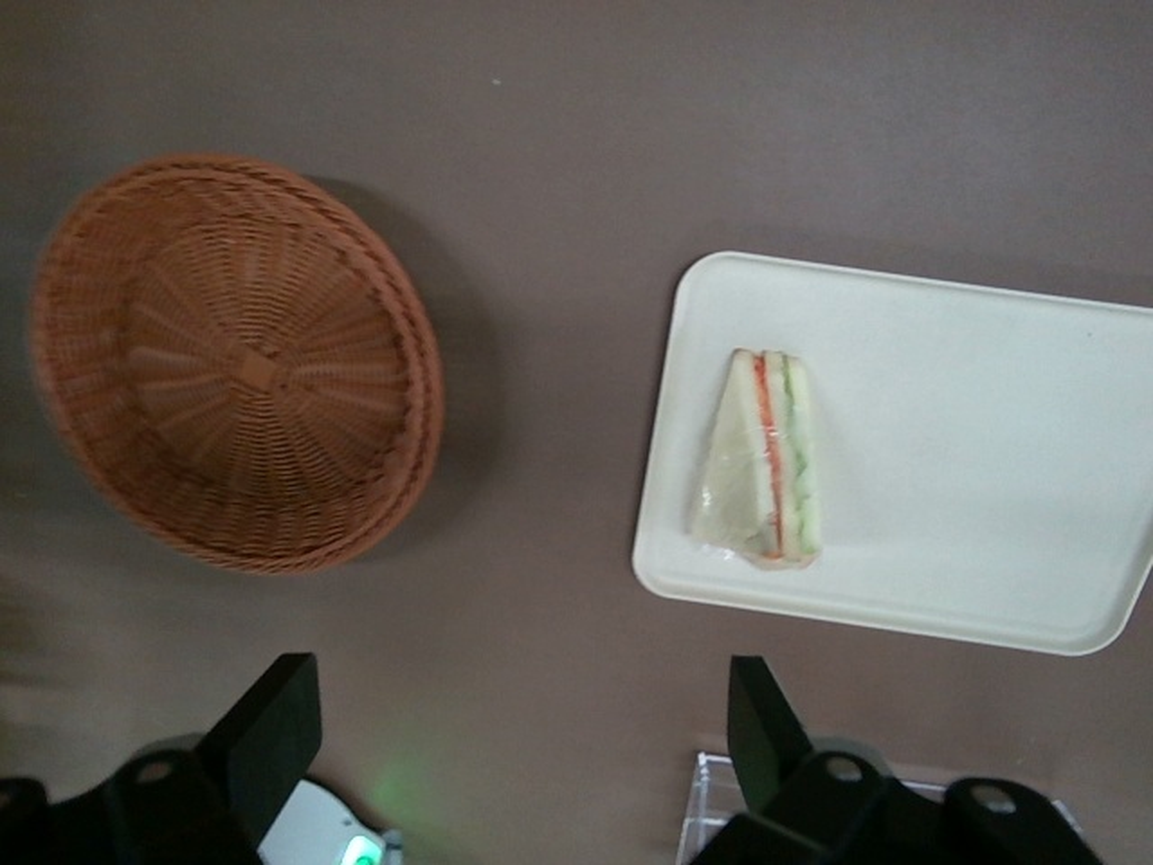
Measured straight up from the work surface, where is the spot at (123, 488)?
4.9 centimetres
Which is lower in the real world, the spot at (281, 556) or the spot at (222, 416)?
the spot at (222, 416)
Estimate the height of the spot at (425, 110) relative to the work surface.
0.0 centimetres
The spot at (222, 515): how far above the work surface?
3.0 centimetres
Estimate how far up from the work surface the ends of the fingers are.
36.0 centimetres
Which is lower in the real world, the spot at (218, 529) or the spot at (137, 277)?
the spot at (137, 277)
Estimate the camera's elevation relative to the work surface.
49.6 centimetres
